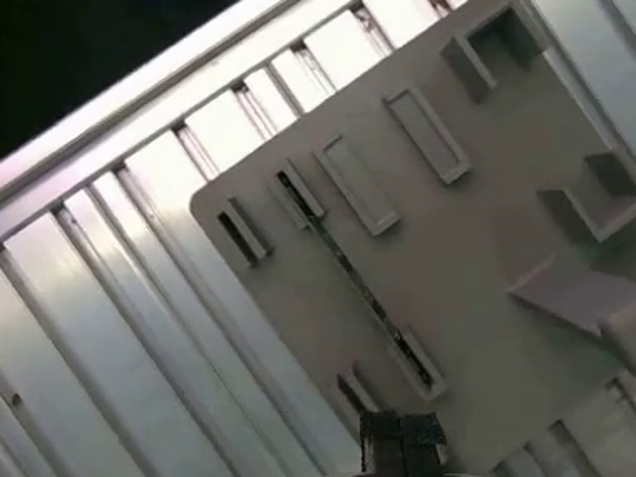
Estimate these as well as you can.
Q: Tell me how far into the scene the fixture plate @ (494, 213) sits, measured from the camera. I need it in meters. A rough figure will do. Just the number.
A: 0.36
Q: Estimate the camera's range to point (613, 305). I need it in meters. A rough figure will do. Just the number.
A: 0.24
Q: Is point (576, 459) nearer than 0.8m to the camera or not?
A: yes
